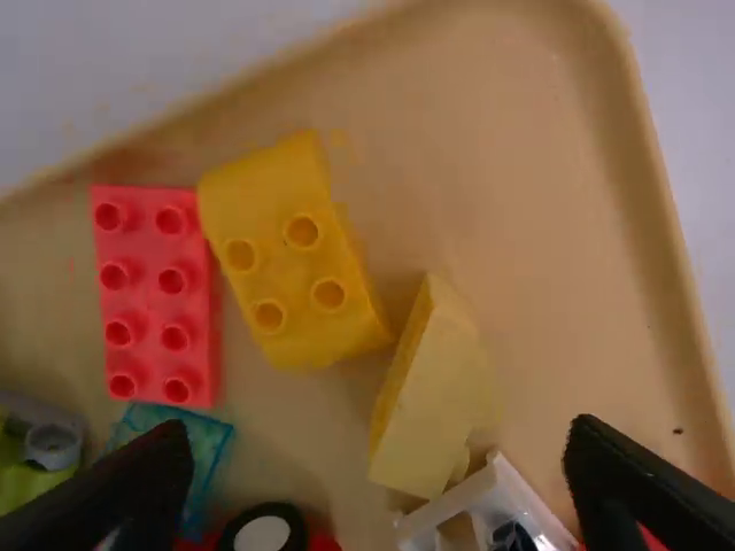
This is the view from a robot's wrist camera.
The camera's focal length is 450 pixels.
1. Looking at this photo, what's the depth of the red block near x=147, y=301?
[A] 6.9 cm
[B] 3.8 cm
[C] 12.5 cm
[C] 12.5 cm
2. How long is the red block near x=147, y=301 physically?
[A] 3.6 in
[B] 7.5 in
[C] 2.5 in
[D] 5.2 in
[C] 2.5 in
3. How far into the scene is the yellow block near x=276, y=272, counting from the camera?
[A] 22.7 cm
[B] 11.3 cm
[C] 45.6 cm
[B] 11.3 cm
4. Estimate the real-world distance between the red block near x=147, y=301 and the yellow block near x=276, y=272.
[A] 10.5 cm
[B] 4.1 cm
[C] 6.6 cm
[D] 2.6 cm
[B] 4.1 cm
